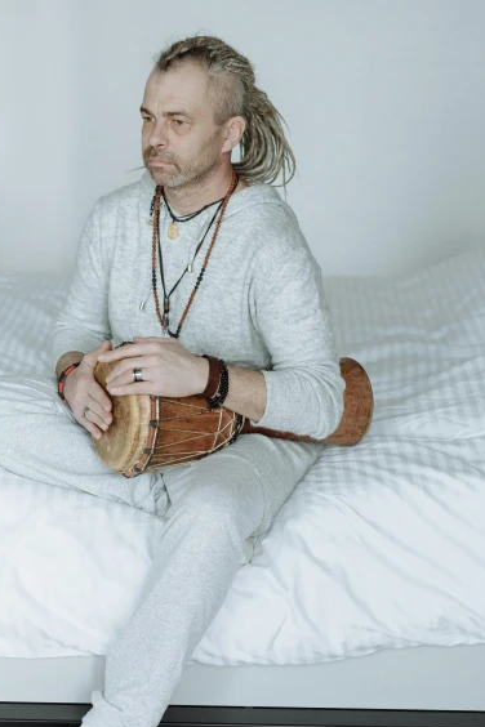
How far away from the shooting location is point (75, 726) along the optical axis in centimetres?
183

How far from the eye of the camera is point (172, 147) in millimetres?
1913

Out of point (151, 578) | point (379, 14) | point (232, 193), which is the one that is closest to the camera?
point (151, 578)

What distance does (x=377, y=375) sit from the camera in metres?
2.35

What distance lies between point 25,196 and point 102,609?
8.72 feet

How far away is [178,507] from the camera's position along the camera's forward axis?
1723 millimetres

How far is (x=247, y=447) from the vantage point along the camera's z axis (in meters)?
1.89

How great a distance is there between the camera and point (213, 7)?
12.6 feet

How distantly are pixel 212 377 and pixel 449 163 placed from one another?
7.91ft

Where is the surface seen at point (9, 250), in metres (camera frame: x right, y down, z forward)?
(-0.91, -0.44, 4.25)

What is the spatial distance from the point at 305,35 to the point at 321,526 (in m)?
2.48

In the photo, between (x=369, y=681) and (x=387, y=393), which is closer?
(x=369, y=681)

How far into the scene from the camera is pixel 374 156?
397 centimetres

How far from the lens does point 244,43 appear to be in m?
3.87

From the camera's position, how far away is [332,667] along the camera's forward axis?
1853 mm

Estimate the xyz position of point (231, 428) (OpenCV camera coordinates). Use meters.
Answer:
(-0.02, 0.11, 1.88)

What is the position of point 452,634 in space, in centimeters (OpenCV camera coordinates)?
(35, 45, 184)

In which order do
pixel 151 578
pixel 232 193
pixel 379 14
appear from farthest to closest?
pixel 379 14
pixel 232 193
pixel 151 578

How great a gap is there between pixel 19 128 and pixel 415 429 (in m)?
2.54

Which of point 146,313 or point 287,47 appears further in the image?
point 287,47

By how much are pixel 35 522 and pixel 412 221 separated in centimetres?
256

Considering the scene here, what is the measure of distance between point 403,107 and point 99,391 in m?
2.41
